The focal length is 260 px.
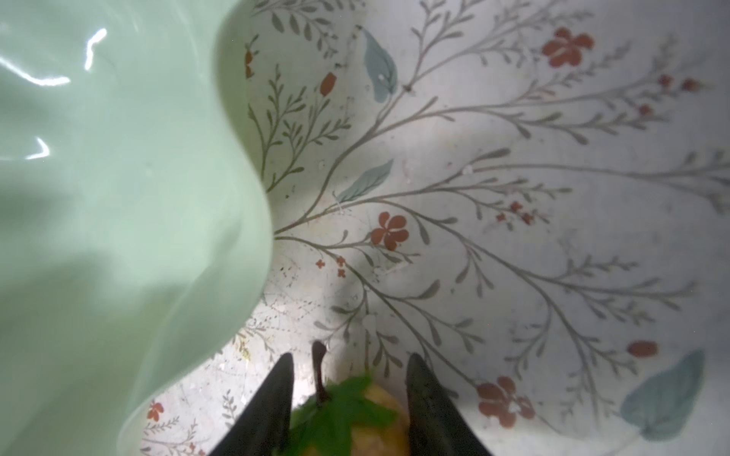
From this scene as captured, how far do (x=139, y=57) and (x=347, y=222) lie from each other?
13.0cm

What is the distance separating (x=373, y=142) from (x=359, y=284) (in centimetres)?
5.8

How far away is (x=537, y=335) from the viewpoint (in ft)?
0.317

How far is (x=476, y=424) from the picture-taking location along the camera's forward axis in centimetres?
10.2

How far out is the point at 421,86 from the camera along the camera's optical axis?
0.106m

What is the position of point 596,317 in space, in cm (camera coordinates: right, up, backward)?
(8.8, -3.2, -9.2)

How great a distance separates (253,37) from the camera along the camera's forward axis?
0.407 ft

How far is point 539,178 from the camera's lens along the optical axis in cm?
9.6

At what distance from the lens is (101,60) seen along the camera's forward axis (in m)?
0.132

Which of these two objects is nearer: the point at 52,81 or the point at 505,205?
the point at 505,205

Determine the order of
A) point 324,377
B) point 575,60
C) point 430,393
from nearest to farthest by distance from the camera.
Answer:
1. point 430,393
2. point 575,60
3. point 324,377

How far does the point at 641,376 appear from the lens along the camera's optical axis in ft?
0.291

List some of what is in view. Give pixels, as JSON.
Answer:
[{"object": "red strawberry", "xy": [347, 414]}]

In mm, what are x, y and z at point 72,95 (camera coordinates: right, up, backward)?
(-150, 63, -137)

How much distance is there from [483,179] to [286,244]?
8.9 centimetres

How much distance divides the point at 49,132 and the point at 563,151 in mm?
248

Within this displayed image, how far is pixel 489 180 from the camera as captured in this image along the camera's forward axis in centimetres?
10.0

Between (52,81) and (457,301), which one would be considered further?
(52,81)
